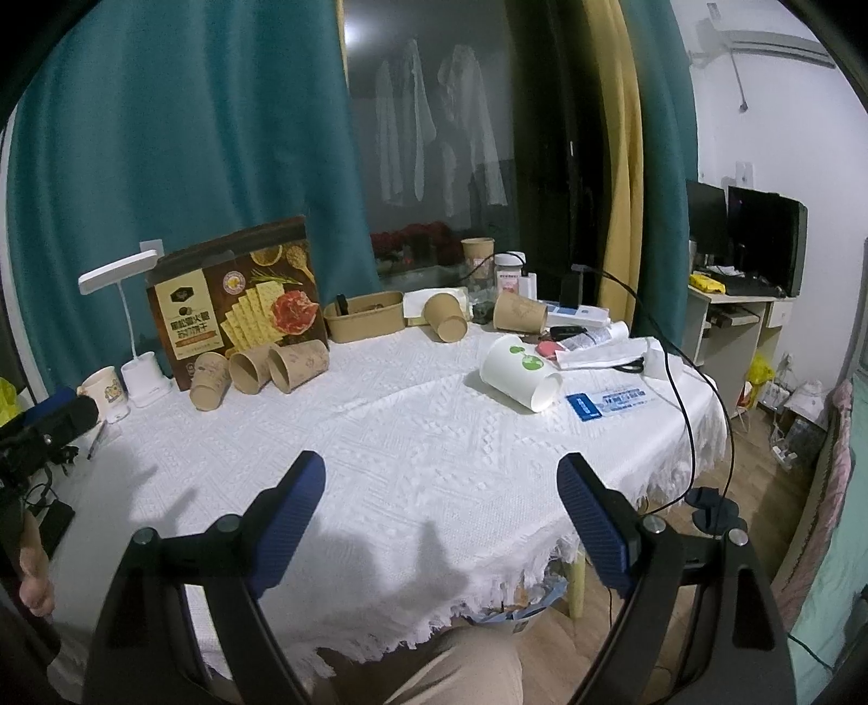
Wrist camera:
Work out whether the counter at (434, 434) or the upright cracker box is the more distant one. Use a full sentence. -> As for the counter and the upright cracker box, the farther away is the upright cracker box.
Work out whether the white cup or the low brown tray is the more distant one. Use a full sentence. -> As for the white cup and the low brown tray, the farther away is the low brown tray.
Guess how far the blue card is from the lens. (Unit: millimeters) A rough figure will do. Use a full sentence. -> The depth at the blue card is 378 mm.
